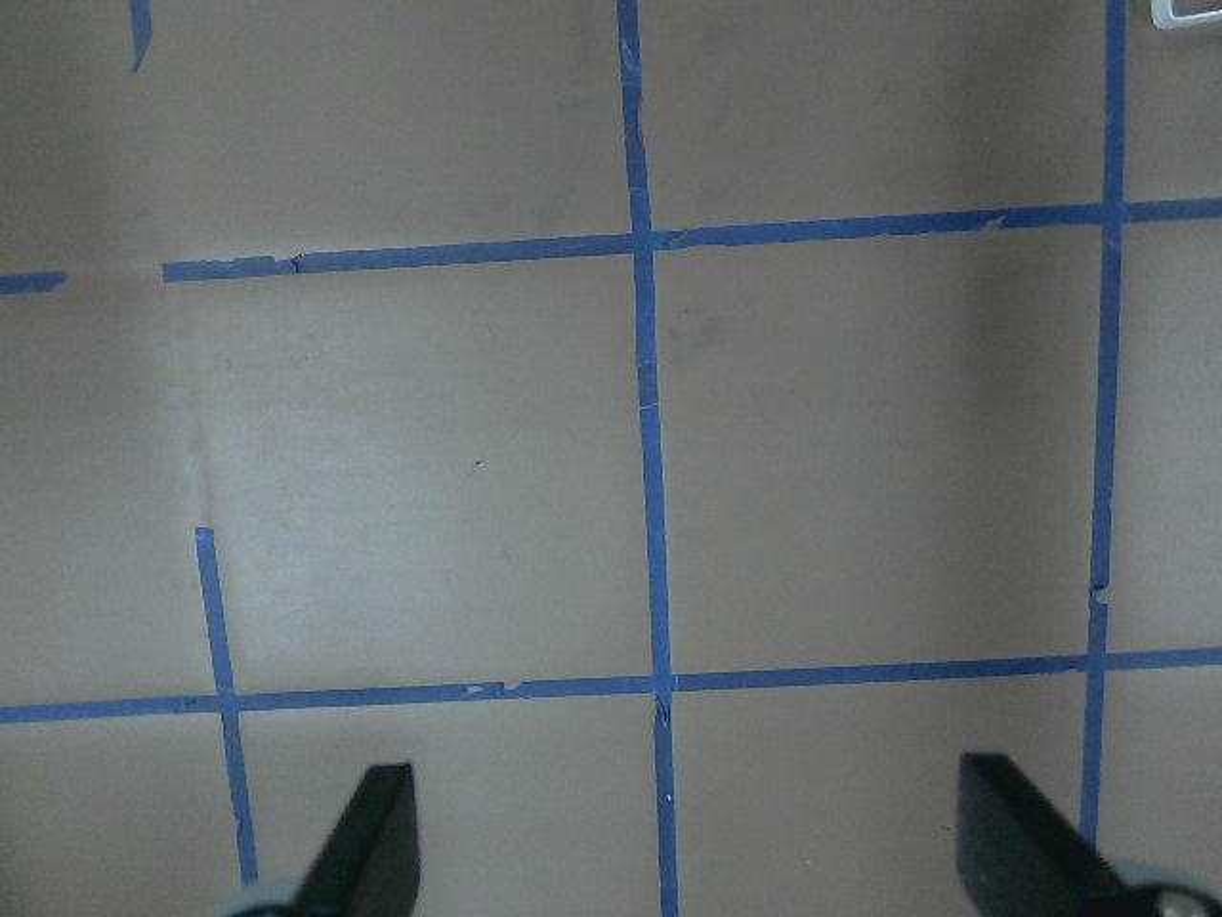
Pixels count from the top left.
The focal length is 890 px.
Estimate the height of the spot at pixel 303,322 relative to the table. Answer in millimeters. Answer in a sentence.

Its height is 0 millimeters.

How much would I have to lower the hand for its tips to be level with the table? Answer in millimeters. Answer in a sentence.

I'd estimate 320 millimeters.

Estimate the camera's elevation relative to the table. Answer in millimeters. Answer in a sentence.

The camera is at 468 millimeters.

